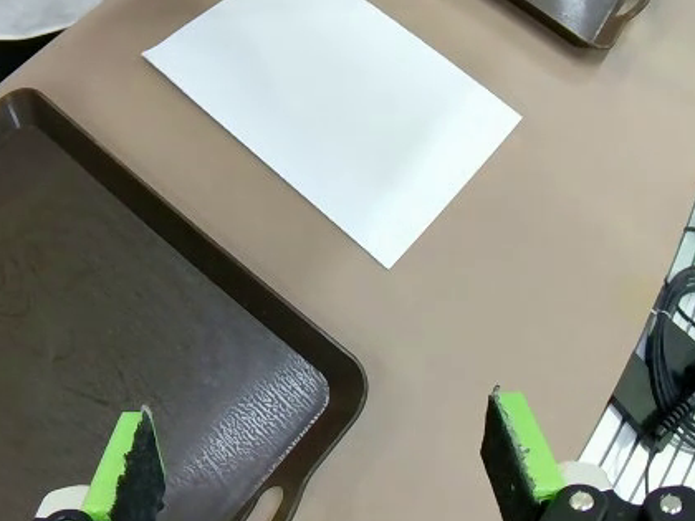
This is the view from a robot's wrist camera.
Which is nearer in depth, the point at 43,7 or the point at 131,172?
the point at 131,172
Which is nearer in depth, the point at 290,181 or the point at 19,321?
the point at 19,321
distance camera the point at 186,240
43.4cm
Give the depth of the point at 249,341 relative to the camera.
42.9cm
